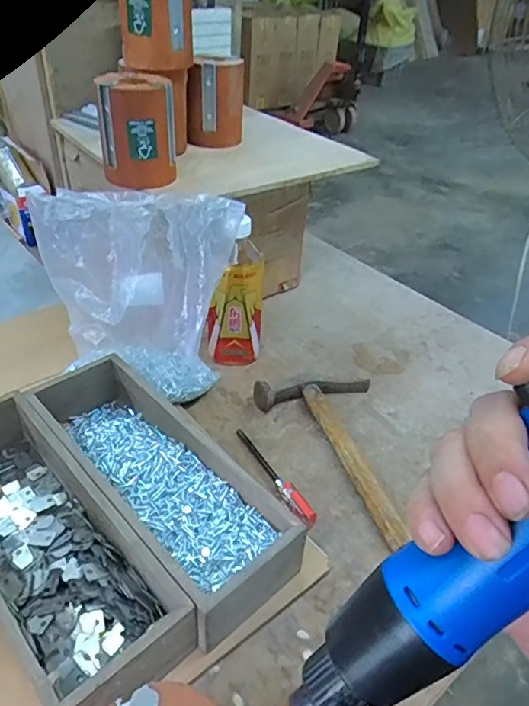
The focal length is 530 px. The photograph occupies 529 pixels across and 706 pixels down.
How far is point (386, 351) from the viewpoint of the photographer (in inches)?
28.08

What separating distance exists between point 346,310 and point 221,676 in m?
0.511

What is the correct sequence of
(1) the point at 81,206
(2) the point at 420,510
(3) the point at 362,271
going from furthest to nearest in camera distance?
1. (3) the point at 362,271
2. (1) the point at 81,206
3. (2) the point at 420,510

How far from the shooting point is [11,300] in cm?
73.8

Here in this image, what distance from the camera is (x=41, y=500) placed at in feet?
1.557

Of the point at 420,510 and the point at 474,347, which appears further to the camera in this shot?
the point at 474,347

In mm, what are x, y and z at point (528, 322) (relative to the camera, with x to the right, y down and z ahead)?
(648, -76, 1312)

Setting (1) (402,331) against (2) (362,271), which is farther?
(2) (362,271)

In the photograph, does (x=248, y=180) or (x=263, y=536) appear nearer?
(x=263, y=536)

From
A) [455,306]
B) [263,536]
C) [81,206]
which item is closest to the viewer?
[263,536]

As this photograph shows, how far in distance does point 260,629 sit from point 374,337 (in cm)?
42.5

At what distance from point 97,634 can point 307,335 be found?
0.458 metres

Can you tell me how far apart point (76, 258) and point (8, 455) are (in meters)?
0.201

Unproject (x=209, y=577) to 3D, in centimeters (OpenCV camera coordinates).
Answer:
(-4.1, 16.9, 40.1)

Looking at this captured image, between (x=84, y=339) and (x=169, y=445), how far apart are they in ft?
0.542

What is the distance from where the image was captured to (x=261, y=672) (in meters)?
0.395

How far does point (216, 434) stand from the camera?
1.865ft

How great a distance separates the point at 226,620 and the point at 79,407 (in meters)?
0.277

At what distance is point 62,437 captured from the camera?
0.462m

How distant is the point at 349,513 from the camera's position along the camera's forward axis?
1.666 ft

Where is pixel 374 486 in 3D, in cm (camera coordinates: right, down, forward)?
(10.5, 12.7, 50.9)

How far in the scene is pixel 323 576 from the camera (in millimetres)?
442

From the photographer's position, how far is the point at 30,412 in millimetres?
485
